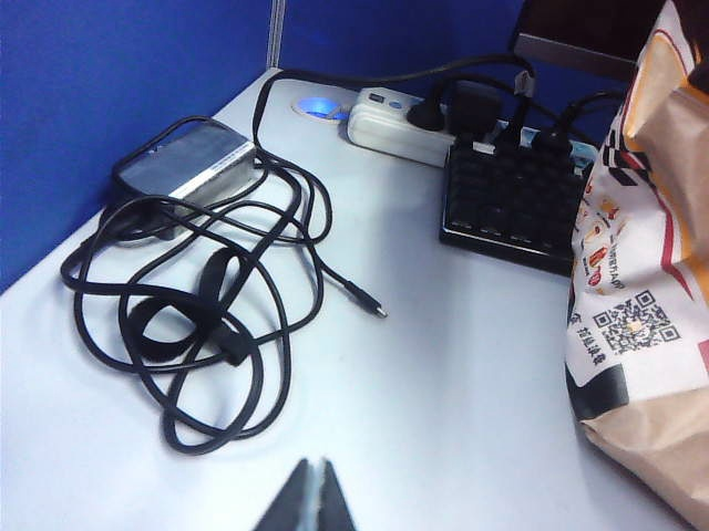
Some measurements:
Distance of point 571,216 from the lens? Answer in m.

Close to 0.400 meters.

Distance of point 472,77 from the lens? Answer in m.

Close to 0.471 meters.

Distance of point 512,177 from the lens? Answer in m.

Close to 0.427 meters.

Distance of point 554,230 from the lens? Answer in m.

Close to 0.390 meters.

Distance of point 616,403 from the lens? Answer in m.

Close to 0.241 meters.

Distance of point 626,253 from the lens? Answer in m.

Close to 0.249 meters.

